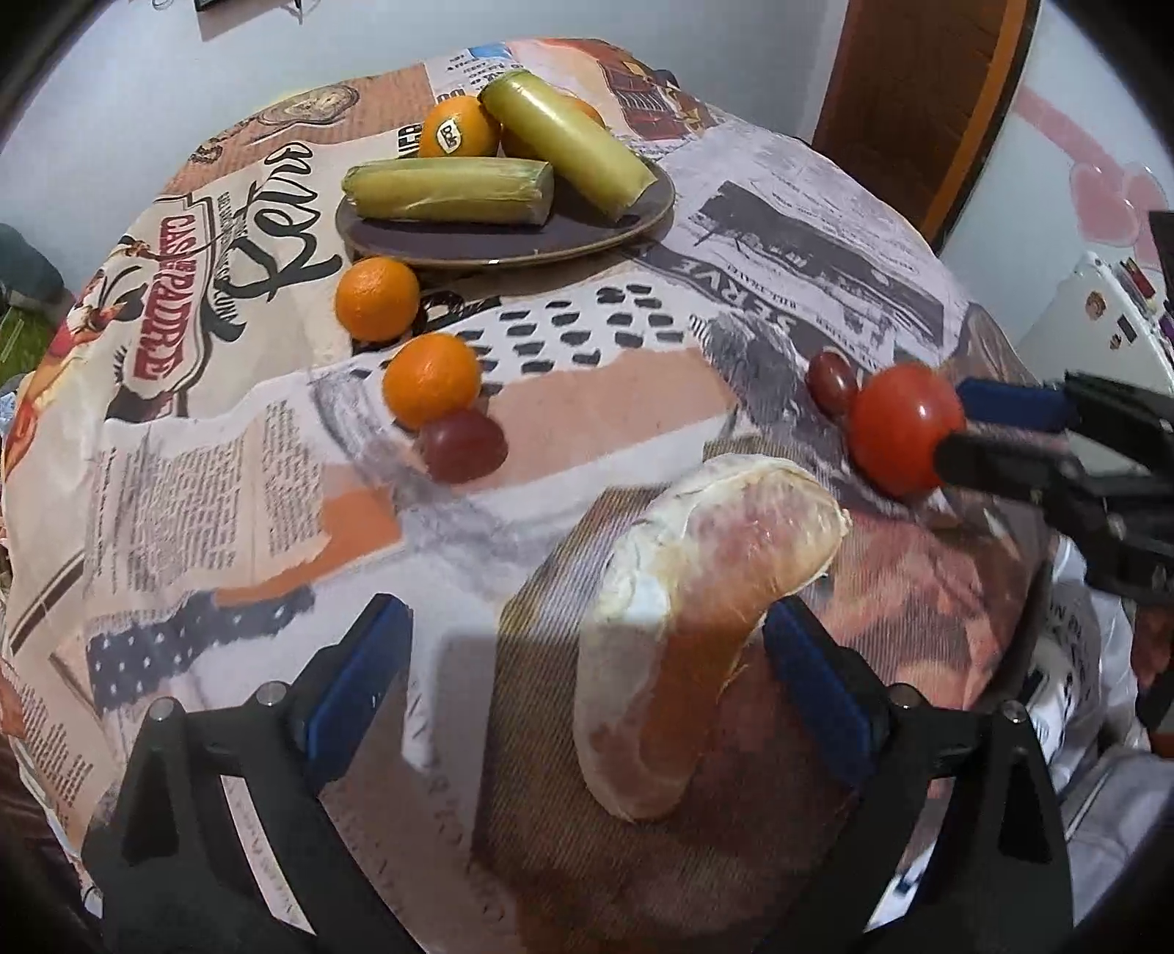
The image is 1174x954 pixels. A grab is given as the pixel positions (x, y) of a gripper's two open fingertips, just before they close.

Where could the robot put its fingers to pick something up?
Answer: [[570, 539], [825, 652]]

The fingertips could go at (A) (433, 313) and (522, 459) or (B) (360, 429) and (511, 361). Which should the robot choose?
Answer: B

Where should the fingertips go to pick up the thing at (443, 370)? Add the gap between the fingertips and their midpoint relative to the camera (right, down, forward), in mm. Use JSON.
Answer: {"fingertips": [[337, 416], [566, 421]], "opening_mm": 83, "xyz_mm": [-48, -18, 142]}

